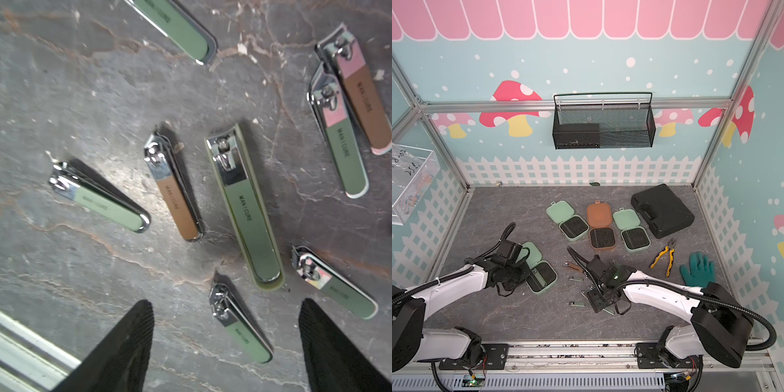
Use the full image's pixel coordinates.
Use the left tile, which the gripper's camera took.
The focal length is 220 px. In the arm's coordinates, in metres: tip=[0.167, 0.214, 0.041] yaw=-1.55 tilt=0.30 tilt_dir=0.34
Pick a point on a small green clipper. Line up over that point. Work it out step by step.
Small green clipper: pixel (238, 324)
Spot straight below the gripper: (234, 273)
Error right in the image ~ 0.004 m
Error up in the image ~ -0.024 m
Image right, in the arm's axes = (cos(yaw), sin(yaw)) = (cos(-1.55), sin(-1.55)) = (0.021, -1.000)
Image up, in the arm's axes = (-sin(yaw), cos(yaw)) = (1.000, 0.021)
Move = error right * image right + error up * image up = 0.004 * (0.021, -1.000) + (-0.024) * (1.000, 0.021) = (-0.024, -0.005) m
New position = tip + move = (0.167, 0.214) + (-0.024, -0.005) = (0.143, 0.209) m
Length of the move = sqrt((-0.024)**2 + (-0.005)**2) = 0.025 m
Lined up already (within 0.02 m)? 0.025 >= 0.02, so no
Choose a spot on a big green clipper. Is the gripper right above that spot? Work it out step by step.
Big green clipper: pixel (246, 209)
Spot straight below the gripper: (234, 273)
Error right in the image ~ 0.007 m
Error up in the image ~ 0.040 m
Image right, in the arm's axes = (cos(yaw), sin(yaw)) = (cos(-1.55), sin(-1.55)) = (0.021, -1.000)
Image up, in the arm's axes = (-sin(yaw), cos(yaw)) = (1.000, 0.021)
Move = error right * image right + error up * image up = 0.007 * (0.021, -1.000) + 0.040 * (1.000, 0.021) = (0.040, -0.006) m
New position = tip + move = (0.167, 0.214) + (0.040, -0.006) = (0.207, 0.208) m
Length of the move = sqrt(0.040**2 + (-0.006)**2) = 0.040 m
Lined up (within 0.02 m)? 0.040 >= 0.02, so no
